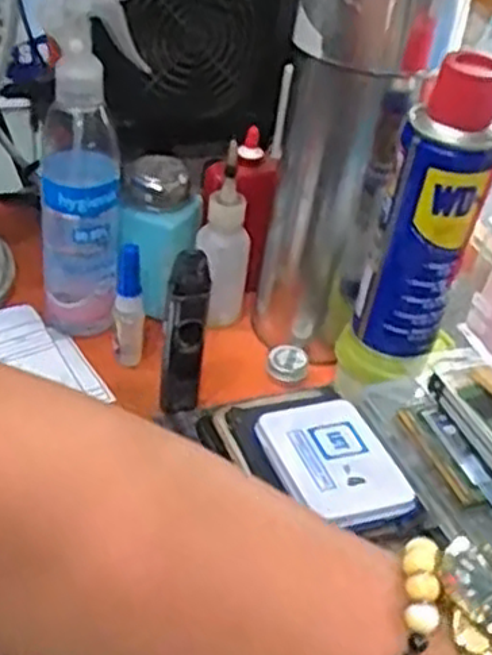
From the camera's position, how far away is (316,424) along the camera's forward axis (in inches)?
18.31

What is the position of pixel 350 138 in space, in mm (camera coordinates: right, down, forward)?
(60, -109, 517)

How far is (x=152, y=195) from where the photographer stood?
575 mm

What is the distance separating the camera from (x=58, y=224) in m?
0.538

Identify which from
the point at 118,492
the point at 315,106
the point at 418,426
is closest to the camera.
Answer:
the point at 118,492

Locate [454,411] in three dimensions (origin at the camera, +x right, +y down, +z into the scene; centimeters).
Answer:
(10.7, 4.4, 45.7)

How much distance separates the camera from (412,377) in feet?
1.681

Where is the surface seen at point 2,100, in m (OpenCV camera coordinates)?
(-0.183, -0.169, 0.643)

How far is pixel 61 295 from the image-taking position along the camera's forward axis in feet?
1.883

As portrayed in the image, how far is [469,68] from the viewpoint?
1.455 feet

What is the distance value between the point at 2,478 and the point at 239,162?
36.6cm

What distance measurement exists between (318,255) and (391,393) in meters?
0.118

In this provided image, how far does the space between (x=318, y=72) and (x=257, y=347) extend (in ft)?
0.652

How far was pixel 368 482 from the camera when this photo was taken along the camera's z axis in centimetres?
43.6

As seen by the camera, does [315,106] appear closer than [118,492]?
No

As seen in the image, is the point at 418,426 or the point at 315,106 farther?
the point at 315,106

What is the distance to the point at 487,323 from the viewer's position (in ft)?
1.587

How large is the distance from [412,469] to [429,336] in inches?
4.46

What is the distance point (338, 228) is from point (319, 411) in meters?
0.134

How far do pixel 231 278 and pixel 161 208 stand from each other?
68mm

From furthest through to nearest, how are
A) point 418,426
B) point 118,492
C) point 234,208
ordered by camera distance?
point 234,208
point 418,426
point 118,492

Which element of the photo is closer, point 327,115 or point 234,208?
point 327,115

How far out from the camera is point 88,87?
499 mm
